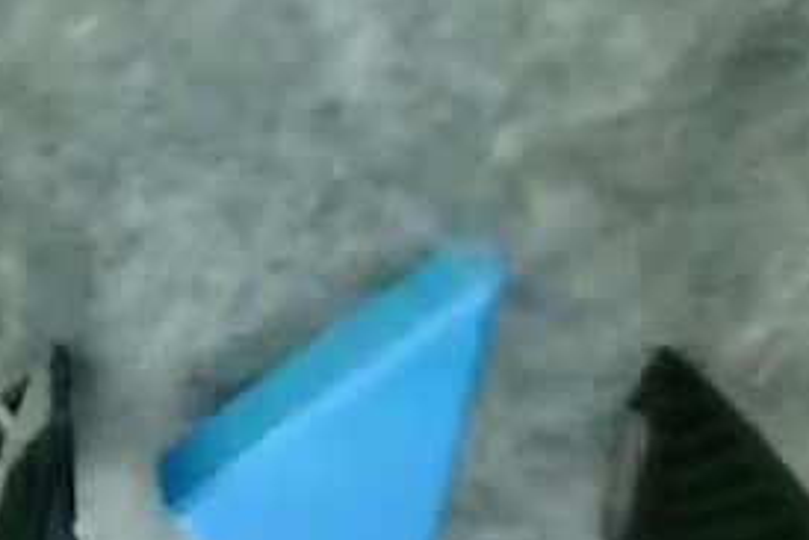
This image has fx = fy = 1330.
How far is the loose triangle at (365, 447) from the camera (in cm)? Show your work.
True size ≈ 2.1 cm
Opposite edges: (220, 408), (456, 472)
Size in pixels = √((456 - 220)² + (472 - 408)²) = 245 px
Depth = focal length · true size / size in pixels = 1330 · 2.1 / 245 = 11.4 cm
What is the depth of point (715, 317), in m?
0.117
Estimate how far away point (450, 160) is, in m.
0.108
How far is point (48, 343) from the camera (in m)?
0.114
